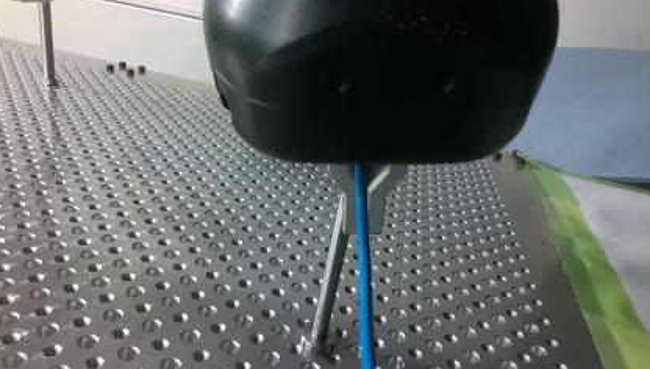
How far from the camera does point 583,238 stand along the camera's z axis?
0.42 metres

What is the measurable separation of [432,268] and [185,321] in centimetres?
17.2

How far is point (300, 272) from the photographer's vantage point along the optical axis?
293 mm

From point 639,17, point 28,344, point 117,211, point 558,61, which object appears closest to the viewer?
point 28,344

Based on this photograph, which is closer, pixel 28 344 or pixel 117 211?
pixel 28 344

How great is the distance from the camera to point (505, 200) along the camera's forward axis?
1.537 feet

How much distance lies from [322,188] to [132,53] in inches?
35.86

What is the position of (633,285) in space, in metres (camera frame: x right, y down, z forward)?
(0.235, 0.077, 0.358)

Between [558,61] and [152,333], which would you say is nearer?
[152,333]

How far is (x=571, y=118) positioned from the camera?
2.436ft

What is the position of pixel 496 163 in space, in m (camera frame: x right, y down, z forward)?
(0.209, -0.026, 0.580)

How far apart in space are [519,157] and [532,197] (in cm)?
13.1

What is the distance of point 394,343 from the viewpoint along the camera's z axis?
24.9cm

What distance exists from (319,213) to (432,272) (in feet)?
0.33

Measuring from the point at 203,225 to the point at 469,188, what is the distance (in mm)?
281

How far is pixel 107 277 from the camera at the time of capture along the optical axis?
0.26 metres

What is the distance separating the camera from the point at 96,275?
258 millimetres

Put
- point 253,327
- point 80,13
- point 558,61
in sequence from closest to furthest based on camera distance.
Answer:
point 253,327 → point 558,61 → point 80,13

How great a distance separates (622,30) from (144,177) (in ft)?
3.64

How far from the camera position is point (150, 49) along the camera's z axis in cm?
113.7

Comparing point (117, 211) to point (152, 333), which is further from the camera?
point (117, 211)

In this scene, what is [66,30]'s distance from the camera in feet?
3.76

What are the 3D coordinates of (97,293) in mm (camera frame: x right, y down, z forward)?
(-118, 56, 246)
